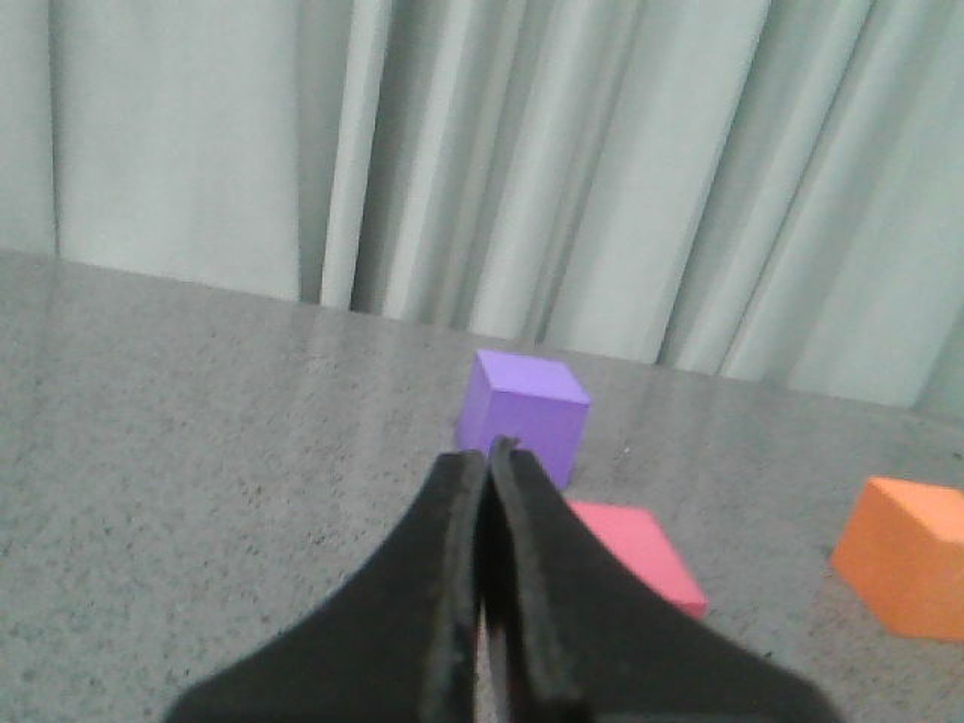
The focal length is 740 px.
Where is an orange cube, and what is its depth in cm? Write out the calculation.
Location: (898, 553)
Opposite edges: (897, 481), (897, 633)
Span in the image = 633 - 481 = 152 px
Physical span ≈ 8.1 cm
Distance = focal length · physical span / span in the image = 740 · 8.1 / 152 = 39.4 cm
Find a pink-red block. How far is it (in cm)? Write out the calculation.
Location: (630, 533)
Opposite edges: (603, 505), (705, 607)
Span in the image = √((705 - 603)² + (607 - 505)²) = 144 px
Physical span ≈ 6.0 cm
Distance = focal length · physical span / span in the image = 740 · 6.0 / 144 = 30.8 cm
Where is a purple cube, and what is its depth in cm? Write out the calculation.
Location: (527, 398)
Opposite edges: (465, 398), (582, 431)
Span in the image = √((582 - 465)² + (431 - 398)²) = 122 px
Physical span ≈ 7.6 cm
Distance = focal length · physical span / span in the image = 740 · 7.6 / 122 = 46.1 cm
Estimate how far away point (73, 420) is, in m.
0.40
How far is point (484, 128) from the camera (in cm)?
66.4
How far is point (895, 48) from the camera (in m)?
0.66
